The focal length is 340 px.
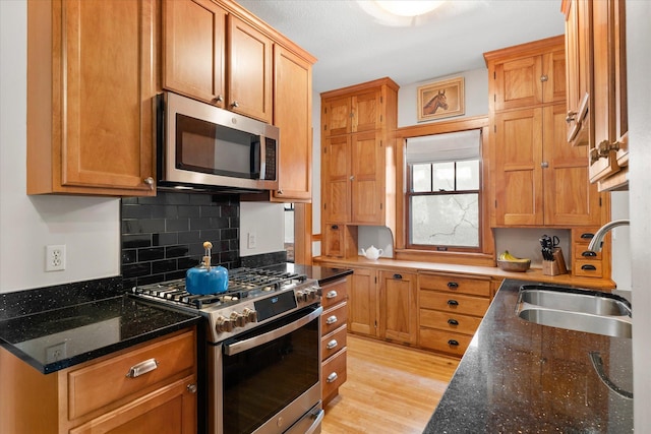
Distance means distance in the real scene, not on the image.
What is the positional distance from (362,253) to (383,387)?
1.78m

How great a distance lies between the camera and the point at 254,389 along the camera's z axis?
1.62 m

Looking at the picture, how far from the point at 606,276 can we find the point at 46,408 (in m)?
3.53

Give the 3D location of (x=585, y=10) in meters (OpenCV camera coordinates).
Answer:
(0.92, -0.73, 1.22)

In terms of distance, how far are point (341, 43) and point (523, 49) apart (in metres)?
1.61

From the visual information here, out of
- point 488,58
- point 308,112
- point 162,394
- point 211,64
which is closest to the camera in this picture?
point 162,394

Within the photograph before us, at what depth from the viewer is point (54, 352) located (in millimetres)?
1070

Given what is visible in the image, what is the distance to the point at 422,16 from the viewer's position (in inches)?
99.9

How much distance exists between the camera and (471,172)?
367 cm

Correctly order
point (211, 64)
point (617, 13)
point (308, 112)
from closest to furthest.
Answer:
point (617, 13) < point (211, 64) < point (308, 112)

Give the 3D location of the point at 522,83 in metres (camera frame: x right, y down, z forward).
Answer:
(1.77, -1.20, 3.09)

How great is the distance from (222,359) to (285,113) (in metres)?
1.62

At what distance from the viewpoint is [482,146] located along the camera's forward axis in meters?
3.52

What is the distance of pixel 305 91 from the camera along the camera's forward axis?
101 inches

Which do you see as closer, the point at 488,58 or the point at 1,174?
the point at 1,174

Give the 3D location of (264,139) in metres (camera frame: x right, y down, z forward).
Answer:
(-0.37, -0.47, 2.09)

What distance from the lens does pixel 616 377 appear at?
94 cm

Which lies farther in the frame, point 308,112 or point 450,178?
point 450,178

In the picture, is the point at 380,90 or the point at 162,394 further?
the point at 380,90

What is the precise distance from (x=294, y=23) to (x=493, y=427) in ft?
9.09

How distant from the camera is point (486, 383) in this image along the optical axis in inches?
35.7

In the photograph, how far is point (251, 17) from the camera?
207cm

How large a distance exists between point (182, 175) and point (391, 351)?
2.66m
